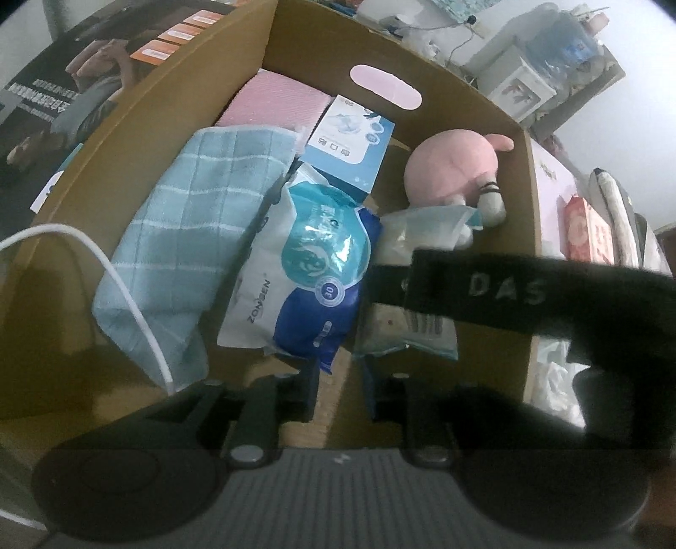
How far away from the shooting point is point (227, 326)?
18.7cm

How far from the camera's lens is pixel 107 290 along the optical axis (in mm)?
155

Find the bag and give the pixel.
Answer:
(423, 237)

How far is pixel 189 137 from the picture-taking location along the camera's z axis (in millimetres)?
202

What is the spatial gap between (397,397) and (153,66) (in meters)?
0.482

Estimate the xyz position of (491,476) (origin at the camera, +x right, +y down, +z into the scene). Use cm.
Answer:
(2.9, 3.6, 5.0)

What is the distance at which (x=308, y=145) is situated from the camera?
25.6 cm

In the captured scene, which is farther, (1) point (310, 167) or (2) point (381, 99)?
(2) point (381, 99)

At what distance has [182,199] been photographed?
191mm

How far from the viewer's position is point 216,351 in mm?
206

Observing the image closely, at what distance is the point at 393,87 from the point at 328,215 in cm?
17.1

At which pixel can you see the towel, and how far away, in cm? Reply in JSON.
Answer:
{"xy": [199, 228], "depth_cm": 19.1}

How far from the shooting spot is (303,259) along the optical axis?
0.194 meters

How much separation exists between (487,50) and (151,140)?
181.5 centimetres

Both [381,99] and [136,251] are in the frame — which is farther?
[381,99]

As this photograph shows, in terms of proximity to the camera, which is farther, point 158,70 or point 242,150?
point 242,150

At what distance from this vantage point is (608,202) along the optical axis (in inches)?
18.45

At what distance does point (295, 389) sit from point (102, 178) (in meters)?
0.144

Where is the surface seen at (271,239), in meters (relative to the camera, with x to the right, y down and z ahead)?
(-0.044, -0.032, 0.192)

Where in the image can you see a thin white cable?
(123, 287)
